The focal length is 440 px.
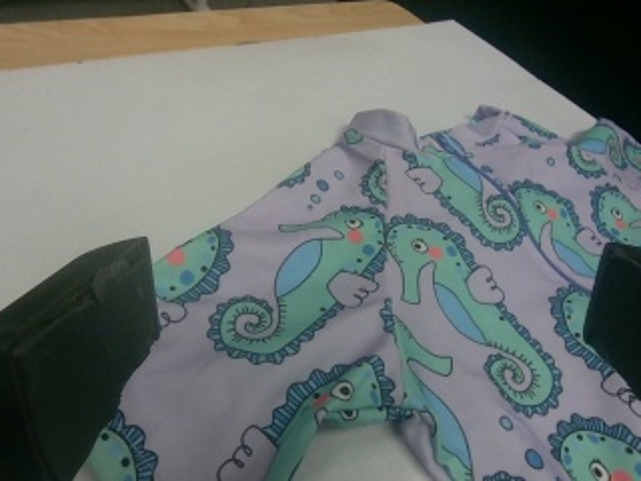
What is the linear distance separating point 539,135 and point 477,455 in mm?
263

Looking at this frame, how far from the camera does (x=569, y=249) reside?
0.879 ft

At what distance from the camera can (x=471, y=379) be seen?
0.202 meters

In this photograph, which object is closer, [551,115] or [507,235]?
[507,235]

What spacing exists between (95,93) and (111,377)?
0.849 feet

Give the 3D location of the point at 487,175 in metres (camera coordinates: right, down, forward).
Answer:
(0.111, -0.043, 0.285)

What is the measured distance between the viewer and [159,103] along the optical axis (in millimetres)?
284

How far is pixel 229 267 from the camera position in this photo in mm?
212

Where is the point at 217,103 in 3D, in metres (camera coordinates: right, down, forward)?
(-0.069, -0.093, 0.296)

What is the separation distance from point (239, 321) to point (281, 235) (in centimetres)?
5.5

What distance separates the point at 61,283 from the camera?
67 millimetres

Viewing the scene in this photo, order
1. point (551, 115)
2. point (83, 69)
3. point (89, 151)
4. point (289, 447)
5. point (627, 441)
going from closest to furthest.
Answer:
1. point (289, 447)
2. point (627, 441)
3. point (89, 151)
4. point (83, 69)
5. point (551, 115)

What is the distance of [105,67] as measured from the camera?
29.6cm

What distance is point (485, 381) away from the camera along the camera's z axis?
20.2 cm

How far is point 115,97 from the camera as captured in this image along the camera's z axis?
0.277m

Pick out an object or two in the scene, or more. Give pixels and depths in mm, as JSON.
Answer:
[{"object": "cloth", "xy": [427, 263], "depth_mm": 233}]

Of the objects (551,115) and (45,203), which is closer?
(45,203)
